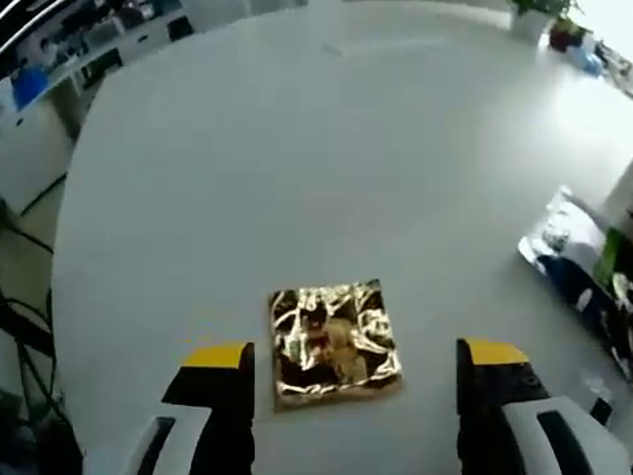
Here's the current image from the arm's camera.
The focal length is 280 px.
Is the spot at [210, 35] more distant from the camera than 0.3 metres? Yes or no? yes
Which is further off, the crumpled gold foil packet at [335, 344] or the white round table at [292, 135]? The white round table is further away.
